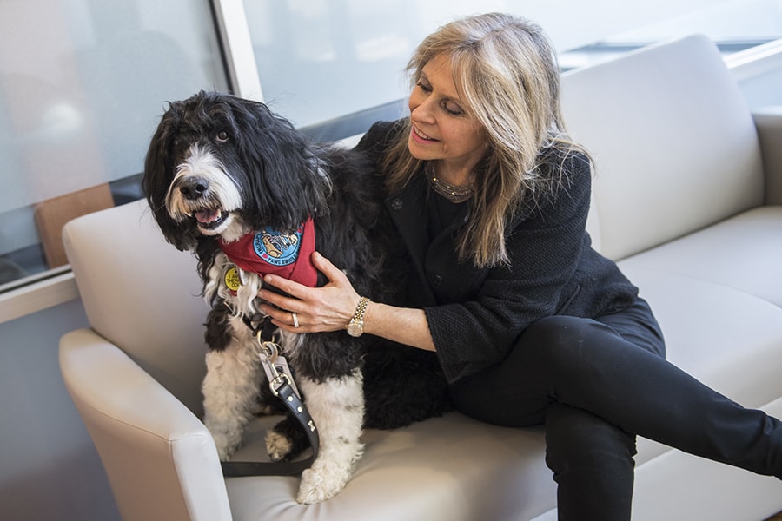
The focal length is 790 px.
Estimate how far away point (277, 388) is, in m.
1.648
